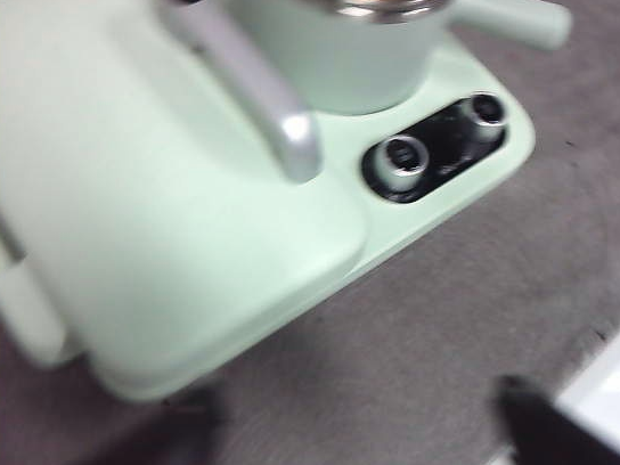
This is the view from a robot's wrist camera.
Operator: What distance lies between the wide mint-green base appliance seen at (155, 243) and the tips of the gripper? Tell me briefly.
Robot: About 18.0cm from the wide mint-green base appliance seen at (155, 243).
